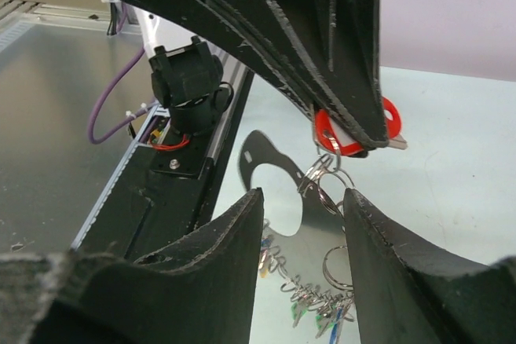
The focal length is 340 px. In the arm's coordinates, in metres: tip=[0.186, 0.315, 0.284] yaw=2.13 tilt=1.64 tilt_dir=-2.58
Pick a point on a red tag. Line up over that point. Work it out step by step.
Red tag: at (349, 147)
Where the gripper would land: below the image
Error right in the image ≈ 0.017 m
Error up in the image ≈ 0.009 m
Image right, in the arm's axes = (cos(yaw), sin(yaw)) = (cos(2.13), sin(2.13)) = (-0.531, 0.848)
Image up, in the arm's axes = (-sin(yaw), cos(yaw)) = (-0.848, -0.531)
Move = error right × image right + error up × image up = 0.017 × (-0.531, 0.848) + 0.009 × (-0.848, -0.531) = (-0.017, 0.010) m
Goal = tip + move = (0.186, 0.315) + (-0.017, 0.010) = (0.169, 0.325) m
Length of the move = √((-0.017)² + 0.010²) = 0.01972 m
Lined up before moving (within 0.02 m)? 0.01972 < 0.02, so yes
